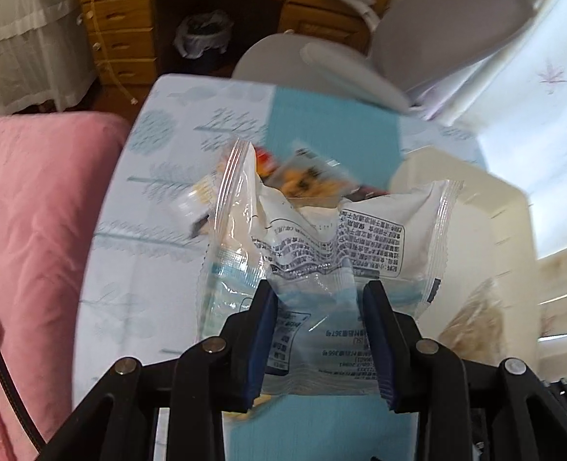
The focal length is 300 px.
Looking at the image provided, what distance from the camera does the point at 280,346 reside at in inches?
4.41

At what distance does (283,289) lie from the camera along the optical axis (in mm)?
109

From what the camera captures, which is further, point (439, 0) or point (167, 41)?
point (167, 41)

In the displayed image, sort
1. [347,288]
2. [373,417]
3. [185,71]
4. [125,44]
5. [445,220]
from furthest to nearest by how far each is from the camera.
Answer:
[185,71] > [125,44] > [373,417] > [445,220] > [347,288]

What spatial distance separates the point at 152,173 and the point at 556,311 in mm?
636

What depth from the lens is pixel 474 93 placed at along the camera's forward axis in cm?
48.1

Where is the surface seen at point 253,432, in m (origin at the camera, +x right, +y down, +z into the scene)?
(-0.042, 0.235, 0.293)

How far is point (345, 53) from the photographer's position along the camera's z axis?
857 millimetres

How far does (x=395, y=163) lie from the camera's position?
46.3cm

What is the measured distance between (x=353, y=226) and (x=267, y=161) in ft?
0.958

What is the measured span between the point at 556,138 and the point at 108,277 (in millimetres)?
732

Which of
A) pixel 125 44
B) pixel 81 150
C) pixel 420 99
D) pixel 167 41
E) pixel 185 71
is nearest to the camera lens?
pixel 81 150

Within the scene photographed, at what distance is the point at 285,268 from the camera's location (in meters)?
0.111

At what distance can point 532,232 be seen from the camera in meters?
0.353

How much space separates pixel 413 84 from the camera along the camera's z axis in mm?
553

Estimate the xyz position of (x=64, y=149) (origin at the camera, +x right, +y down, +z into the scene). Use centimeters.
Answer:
(-48.2, -16.4, 50.9)

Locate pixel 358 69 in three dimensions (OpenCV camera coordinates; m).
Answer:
(0.125, -0.281, 0.459)

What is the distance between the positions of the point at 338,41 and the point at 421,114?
0.591m

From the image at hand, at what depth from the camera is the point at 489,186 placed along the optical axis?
15.71 inches

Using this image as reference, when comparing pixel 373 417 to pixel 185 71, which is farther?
pixel 185 71

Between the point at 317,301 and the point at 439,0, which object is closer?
the point at 317,301

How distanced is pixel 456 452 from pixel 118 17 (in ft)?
4.406

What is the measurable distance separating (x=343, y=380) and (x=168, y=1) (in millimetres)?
1362
